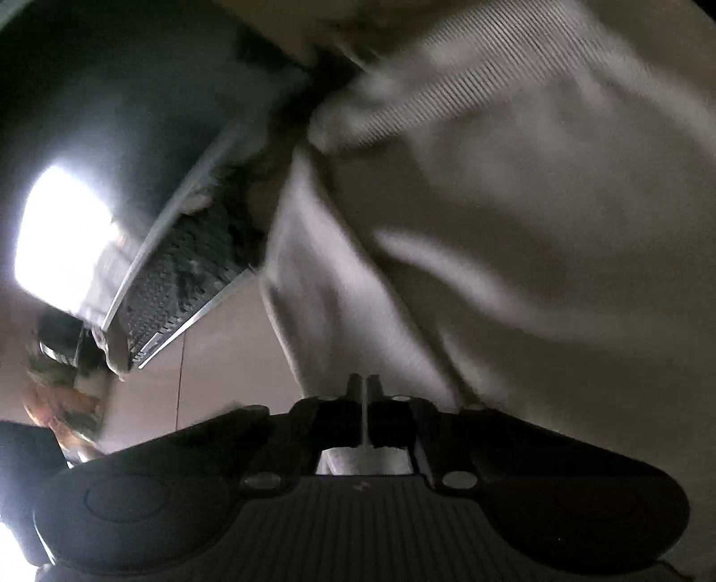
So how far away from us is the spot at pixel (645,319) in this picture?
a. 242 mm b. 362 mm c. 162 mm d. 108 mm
d
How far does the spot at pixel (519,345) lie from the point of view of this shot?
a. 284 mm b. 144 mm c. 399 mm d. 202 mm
b
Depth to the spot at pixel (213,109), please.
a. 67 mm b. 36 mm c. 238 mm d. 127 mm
c
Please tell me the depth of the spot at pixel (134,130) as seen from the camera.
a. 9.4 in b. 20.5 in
a
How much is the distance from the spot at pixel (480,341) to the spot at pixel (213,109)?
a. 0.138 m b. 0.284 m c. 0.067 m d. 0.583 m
b
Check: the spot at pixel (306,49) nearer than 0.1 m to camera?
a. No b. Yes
a
